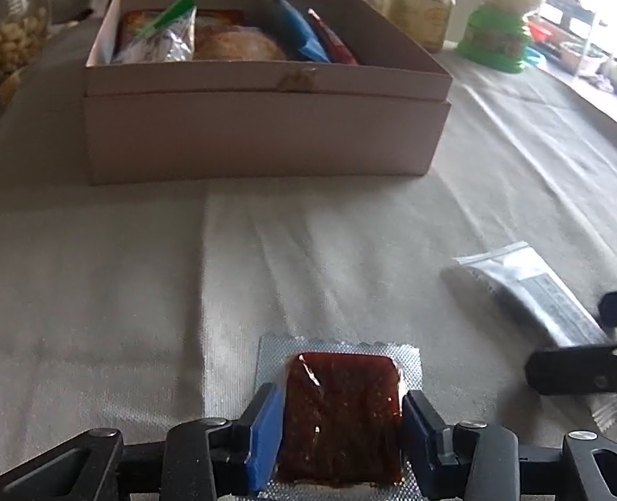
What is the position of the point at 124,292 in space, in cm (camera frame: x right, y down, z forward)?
(-7.5, 1.6, 19.4)

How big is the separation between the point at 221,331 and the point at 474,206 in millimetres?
172

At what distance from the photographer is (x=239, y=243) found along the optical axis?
22.8 centimetres

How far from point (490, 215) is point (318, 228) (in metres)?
0.107

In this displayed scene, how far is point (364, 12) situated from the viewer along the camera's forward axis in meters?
0.371

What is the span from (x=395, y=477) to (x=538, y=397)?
3.23 inches

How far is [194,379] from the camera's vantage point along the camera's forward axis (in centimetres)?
16.8

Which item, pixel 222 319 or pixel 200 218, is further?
pixel 200 218

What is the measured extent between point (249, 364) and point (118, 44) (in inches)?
10.79

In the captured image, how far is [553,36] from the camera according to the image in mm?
3246

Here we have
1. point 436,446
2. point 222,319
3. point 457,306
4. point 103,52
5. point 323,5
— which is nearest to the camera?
point 436,446

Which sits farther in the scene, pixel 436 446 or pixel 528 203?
pixel 528 203

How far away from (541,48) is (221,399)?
12.862 feet

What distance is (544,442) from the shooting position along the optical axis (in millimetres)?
163

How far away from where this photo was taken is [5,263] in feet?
0.642

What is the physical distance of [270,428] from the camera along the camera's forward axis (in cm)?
11.7

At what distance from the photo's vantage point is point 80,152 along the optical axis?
0.273 m

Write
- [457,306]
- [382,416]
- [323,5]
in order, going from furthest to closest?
[323,5] > [457,306] > [382,416]

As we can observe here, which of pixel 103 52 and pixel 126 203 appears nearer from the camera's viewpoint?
pixel 126 203

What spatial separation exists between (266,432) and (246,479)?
18 mm

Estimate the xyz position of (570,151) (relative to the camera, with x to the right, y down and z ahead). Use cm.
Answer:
(22.4, -8.8, 38.6)

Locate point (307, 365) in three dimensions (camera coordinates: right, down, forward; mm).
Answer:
(0, 35, 153)

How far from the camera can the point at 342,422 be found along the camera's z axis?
0.461ft
